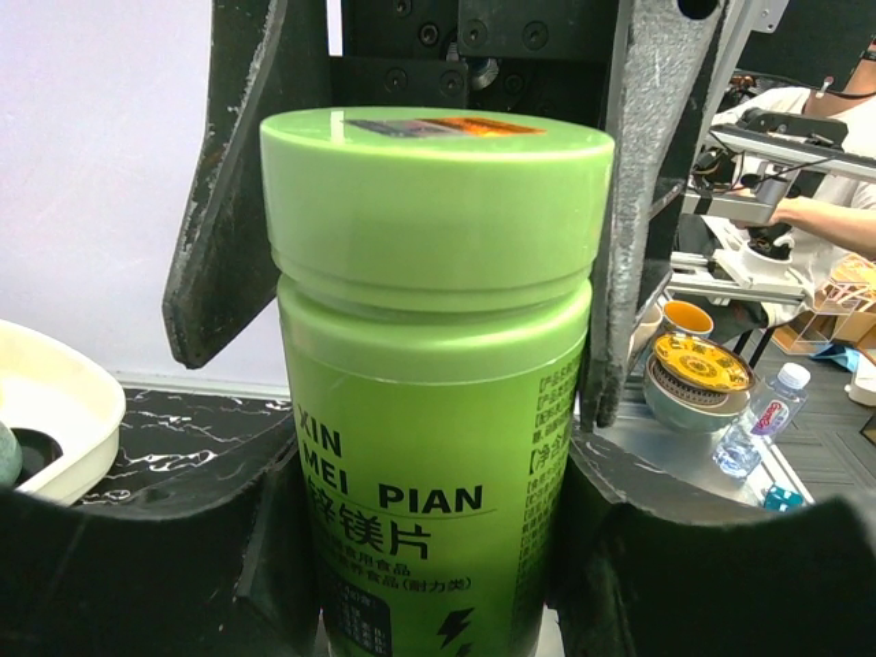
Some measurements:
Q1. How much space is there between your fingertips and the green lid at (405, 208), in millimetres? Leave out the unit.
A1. 92

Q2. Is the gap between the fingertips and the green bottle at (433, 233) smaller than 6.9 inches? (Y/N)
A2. Y.

